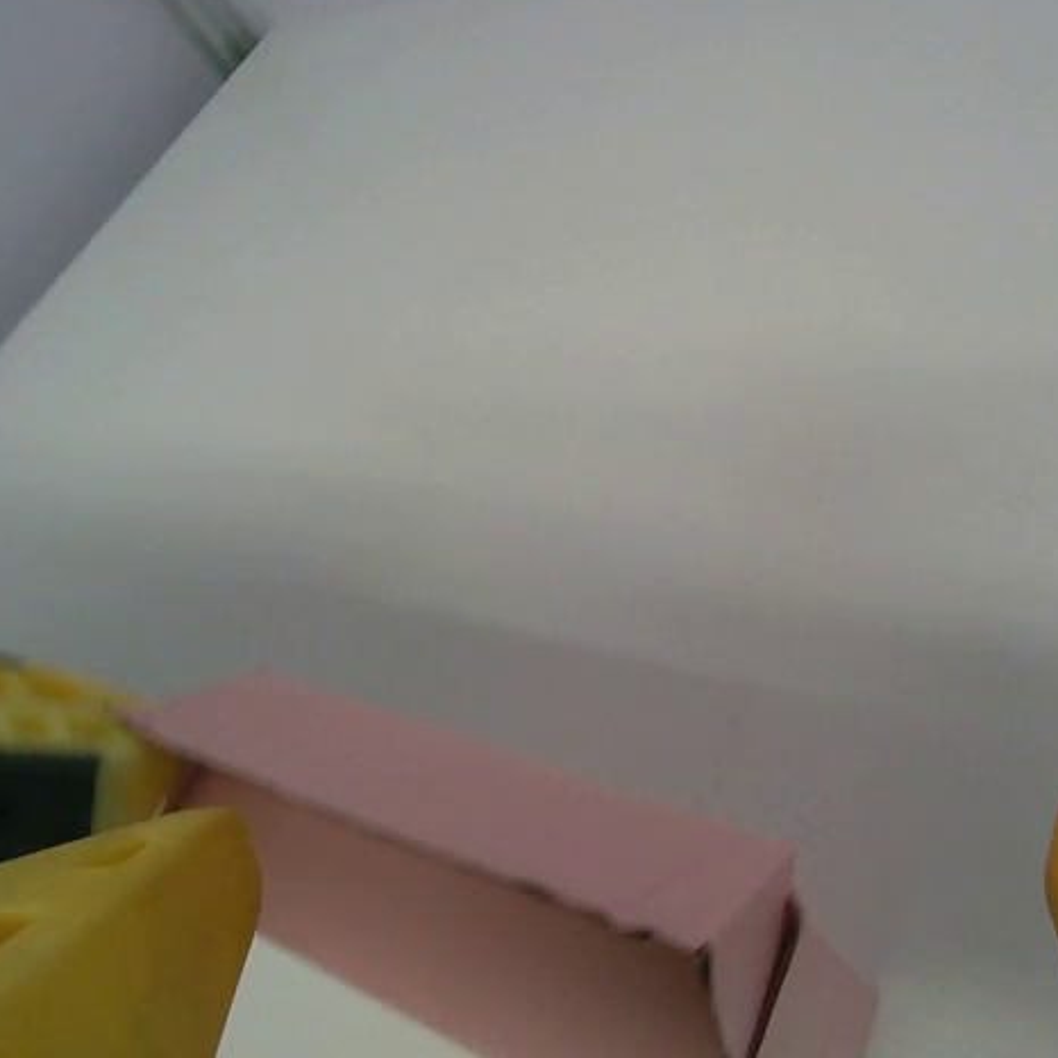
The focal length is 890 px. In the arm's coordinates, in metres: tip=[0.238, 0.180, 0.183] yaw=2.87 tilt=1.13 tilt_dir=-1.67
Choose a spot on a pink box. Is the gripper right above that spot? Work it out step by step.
Pink box: at (541, 916)
Going straight down, the gripper lands at: (814, 980)
Offset right in the image: about -0.040 m
Offset up in the image: about 0.008 m
Image right, in the arm's axes = (cos(yaw), sin(yaw)) = (cos(2.87), sin(2.87)) = (-0.963, 0.268)
Image up, in the arm's axes = (-sin(yaw), cos(yaw)) = (-0.268, -0.963)
Move = offset right * image right + offset up * image up = -0.040 * (-0.963, 0.268) + 0.008 * (-0.268, -0.963) = (0.036, -0.018) m
Target = tip + move = (0.238, 0.180) + (0.036, -0.018) = (0.274, 0.162) m
Length of the move = sqrt(0.036^2 + (-0.018)^2) = 0.040 m
Lined up (within 0.02 m)? 0.040 >= 0.02, so no
